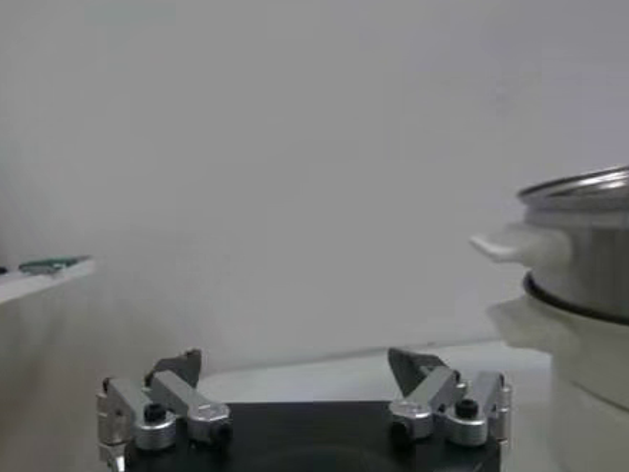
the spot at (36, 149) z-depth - 0.71 m.
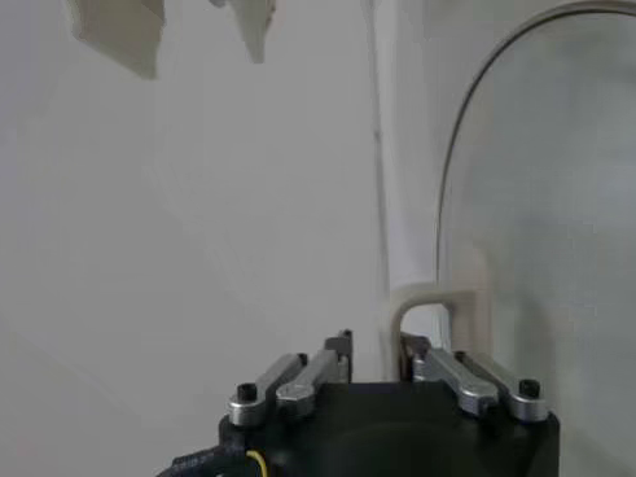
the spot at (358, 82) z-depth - 0.52 m.
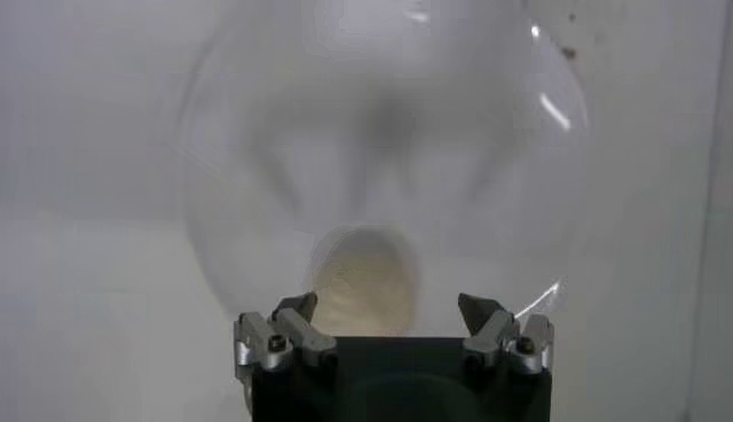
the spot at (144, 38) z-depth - 0.27 m.
